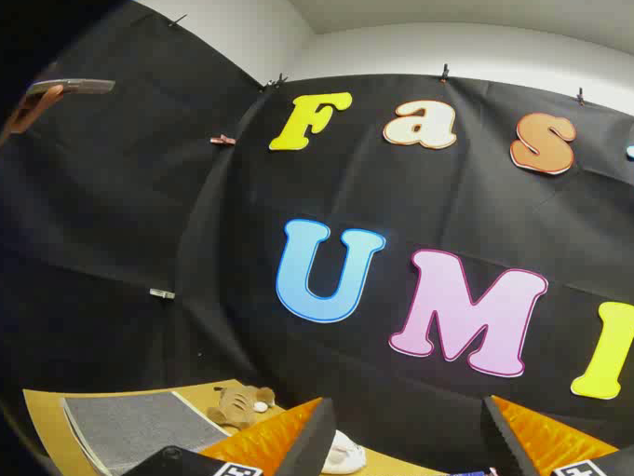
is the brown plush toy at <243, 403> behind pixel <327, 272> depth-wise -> No.
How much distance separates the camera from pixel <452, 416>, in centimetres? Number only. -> 60.0
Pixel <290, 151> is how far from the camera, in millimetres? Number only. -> 1168
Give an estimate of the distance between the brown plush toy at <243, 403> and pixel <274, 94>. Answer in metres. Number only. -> 1.482
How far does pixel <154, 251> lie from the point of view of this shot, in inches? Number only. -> 45.1
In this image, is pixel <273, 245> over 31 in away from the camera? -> Yes.
